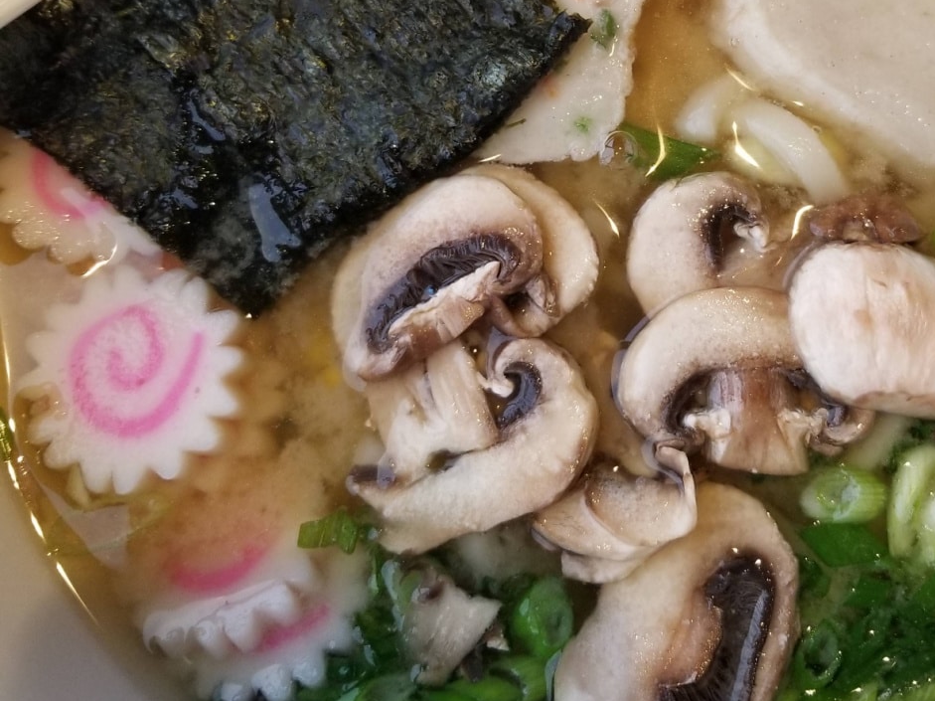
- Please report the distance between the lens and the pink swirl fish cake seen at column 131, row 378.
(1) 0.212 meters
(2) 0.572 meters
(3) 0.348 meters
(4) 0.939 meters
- 1
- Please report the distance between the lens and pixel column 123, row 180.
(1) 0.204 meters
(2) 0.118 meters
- 1
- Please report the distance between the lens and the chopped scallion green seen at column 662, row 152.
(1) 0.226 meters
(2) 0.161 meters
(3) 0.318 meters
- 1
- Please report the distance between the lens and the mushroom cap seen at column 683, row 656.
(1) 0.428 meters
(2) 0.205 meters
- 2
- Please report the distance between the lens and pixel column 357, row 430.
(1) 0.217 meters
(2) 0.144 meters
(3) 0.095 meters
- 1
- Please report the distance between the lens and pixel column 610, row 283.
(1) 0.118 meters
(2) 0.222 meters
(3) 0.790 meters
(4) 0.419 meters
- 2
